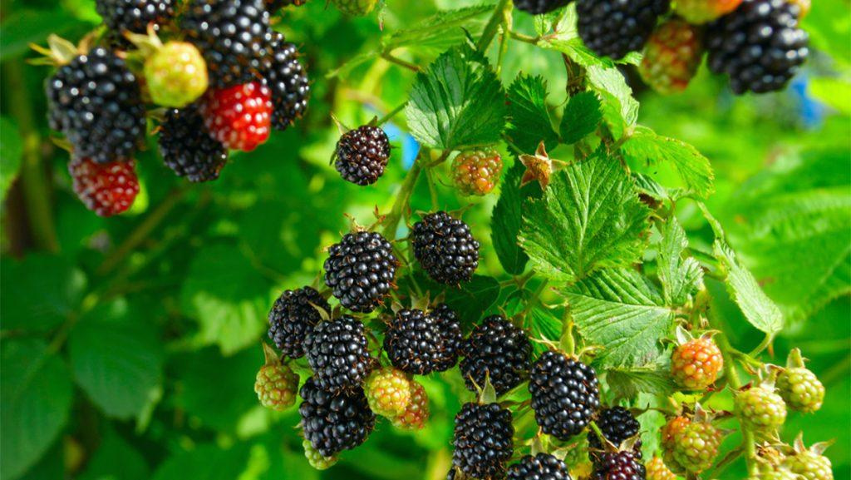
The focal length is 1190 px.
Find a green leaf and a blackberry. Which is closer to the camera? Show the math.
Green leaf: pixel (585, 221), depth ≈ 31.6 cm
Blackberry: pixel (97, 106), depth ≈ 27.2 cm
Comparison: 27.2 < 31.6
Answer: blackberry
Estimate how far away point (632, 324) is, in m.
0.315
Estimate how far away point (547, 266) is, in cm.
31.4
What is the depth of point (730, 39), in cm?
26.2
